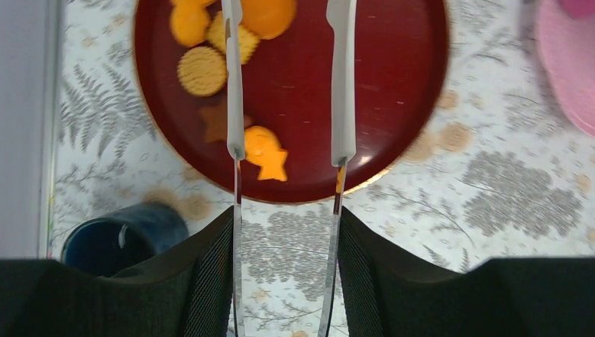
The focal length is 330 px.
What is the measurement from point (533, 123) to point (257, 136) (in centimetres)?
28.0

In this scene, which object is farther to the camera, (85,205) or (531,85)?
(85,205)

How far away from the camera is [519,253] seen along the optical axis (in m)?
0.350

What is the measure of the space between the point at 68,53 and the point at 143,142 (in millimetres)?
122

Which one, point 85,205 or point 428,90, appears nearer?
point 428,90

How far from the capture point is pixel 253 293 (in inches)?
14.34

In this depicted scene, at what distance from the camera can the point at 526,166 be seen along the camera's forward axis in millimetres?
339

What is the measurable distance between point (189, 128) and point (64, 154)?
145 mm

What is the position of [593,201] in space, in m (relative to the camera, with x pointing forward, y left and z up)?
(0.341, -0.307, -0.034)

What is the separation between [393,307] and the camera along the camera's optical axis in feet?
0.203

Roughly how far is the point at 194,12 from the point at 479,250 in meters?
0.379

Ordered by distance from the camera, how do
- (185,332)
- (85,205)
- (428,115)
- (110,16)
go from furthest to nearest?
(85,205) → (110,16) → (428,115) → (185,332)

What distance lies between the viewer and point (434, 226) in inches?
13.75

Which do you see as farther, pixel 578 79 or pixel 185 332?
pixel 578 79

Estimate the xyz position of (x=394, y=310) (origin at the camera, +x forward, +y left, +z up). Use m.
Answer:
(0.062, -0.018, -0.027)

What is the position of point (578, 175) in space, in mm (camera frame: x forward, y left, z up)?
(338, -290, -7)

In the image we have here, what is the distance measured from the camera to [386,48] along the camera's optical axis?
326mm

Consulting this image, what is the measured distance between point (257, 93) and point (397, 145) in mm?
150

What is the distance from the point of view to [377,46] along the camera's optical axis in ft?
1.070

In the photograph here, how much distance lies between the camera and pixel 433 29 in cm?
31.6

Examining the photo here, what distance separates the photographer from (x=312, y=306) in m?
0.364

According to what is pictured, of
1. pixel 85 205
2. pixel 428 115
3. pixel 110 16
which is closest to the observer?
pixel 428 115

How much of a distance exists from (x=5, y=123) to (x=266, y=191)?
0.940 feet
